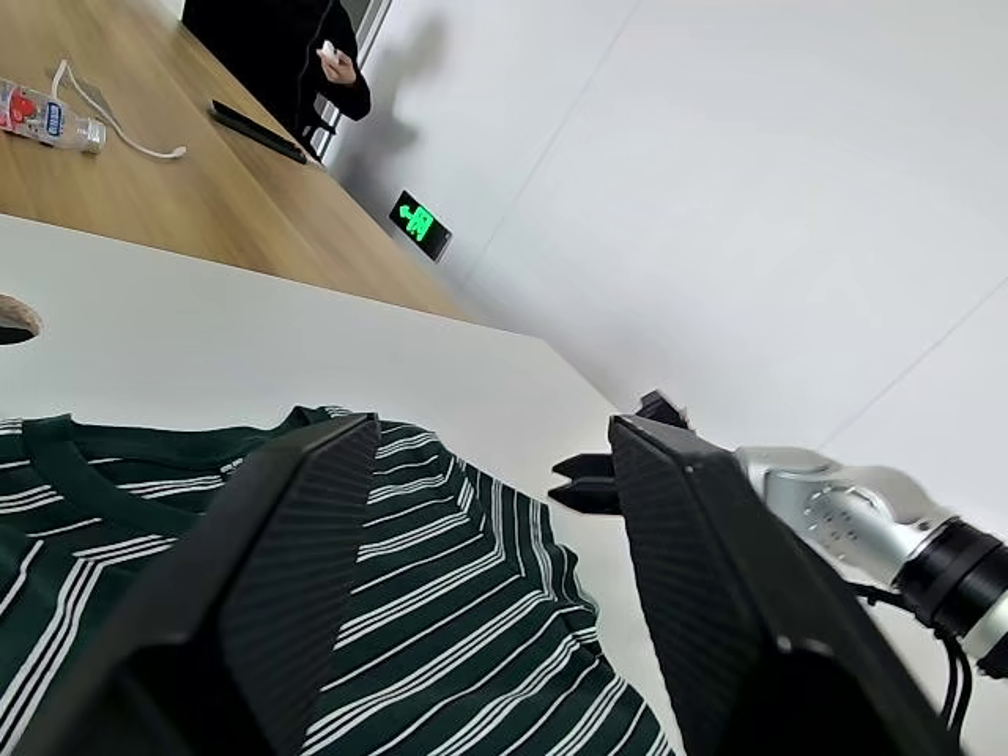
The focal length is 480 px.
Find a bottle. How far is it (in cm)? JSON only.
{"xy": [37, 117], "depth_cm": 38.5}
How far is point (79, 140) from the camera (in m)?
0.419
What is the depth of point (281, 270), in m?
0.487
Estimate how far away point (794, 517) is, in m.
0.329
